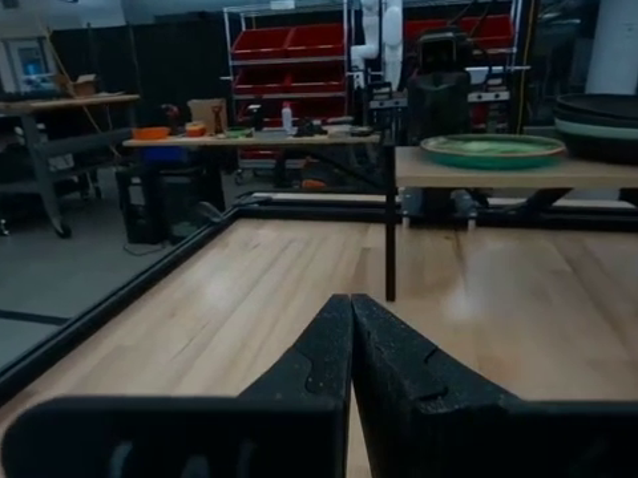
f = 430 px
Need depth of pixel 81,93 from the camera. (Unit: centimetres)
355.7 centimetres
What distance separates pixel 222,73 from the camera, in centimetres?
380.0 centimetres
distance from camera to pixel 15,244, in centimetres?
319.5 centimetres
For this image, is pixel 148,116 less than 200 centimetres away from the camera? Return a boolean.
false
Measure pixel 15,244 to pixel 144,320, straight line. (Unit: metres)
3.428 metres
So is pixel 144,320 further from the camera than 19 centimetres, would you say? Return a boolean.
true
